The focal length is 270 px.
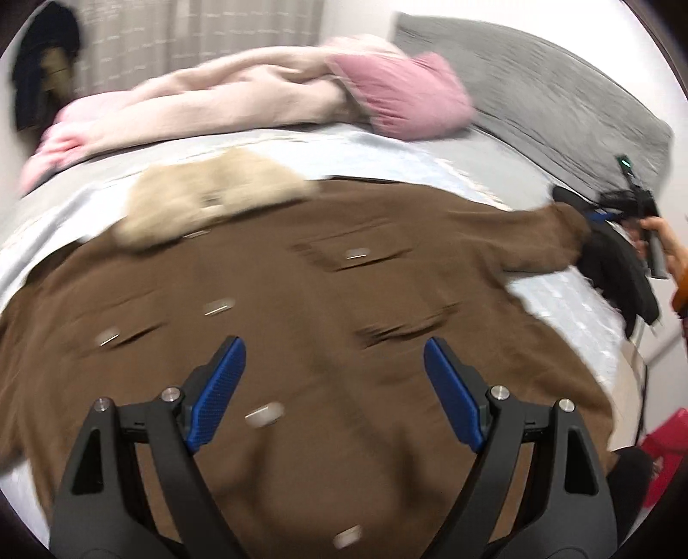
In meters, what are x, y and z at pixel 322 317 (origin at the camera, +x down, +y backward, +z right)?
(0.039, -0.225, -0.011)

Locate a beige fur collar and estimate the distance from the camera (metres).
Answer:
(206,198), 0.305 metres

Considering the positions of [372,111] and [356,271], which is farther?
[372,111]

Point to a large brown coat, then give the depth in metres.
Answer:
[301, 309], 0.227 metres

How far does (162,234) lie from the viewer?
0.247 metres

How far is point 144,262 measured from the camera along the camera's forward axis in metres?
0.239

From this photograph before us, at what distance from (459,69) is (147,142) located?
147.1cm

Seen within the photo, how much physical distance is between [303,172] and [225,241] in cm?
24.8

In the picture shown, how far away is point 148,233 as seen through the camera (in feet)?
0.779

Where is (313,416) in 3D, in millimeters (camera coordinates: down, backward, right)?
(105, -173, -16)

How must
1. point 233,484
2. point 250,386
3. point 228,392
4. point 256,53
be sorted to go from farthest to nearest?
point 256,53, point 250,386, point 233,484, point 228,392

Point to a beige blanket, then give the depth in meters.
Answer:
(215, 98), 0.554 meters

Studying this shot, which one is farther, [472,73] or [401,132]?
[472,73]

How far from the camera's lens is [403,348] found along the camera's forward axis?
219 mm

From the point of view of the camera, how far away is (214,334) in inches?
7.83

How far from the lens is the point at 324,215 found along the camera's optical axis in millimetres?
320

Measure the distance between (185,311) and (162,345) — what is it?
0.131ft

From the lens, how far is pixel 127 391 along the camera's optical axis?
0.470 ft

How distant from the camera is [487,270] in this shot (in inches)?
11.37

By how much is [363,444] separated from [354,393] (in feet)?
0.138
